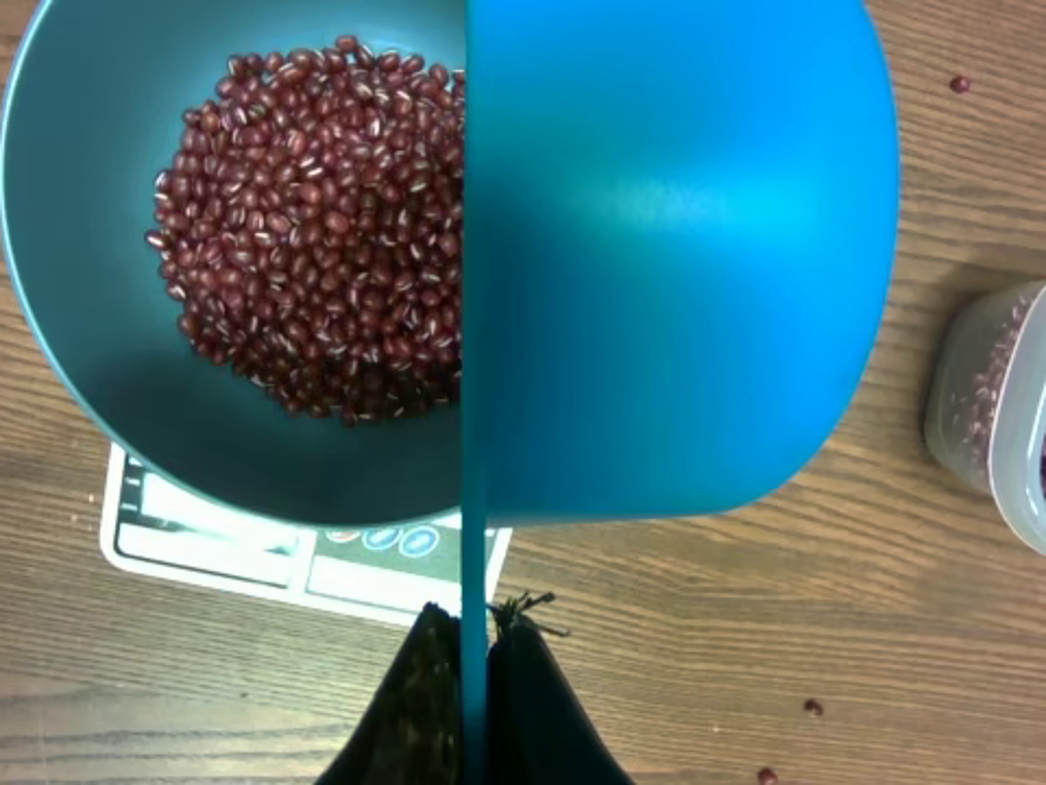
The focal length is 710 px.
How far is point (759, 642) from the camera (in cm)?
31.5
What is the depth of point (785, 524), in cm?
30.9
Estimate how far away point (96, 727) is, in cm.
28.9
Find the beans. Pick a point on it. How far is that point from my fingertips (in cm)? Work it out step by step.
Where the fingertips would meet: pixel (491, 648), depth ≈ 9.5 cm
Beans: pixel (314, 230), depth ≈ 21.7 cm
Ahead = object depth − fingertip depth = 21.7 − 9.5 = 12.2 cm
Right of the fingertips ≈ -5.5 cm
Down from the fingertips ≈ -8.4 cm
Straight-line distance = √(ahead² + right² + down²) = √(12.2² + (-5.5)² + (-8.4)²) = 15.8 cm
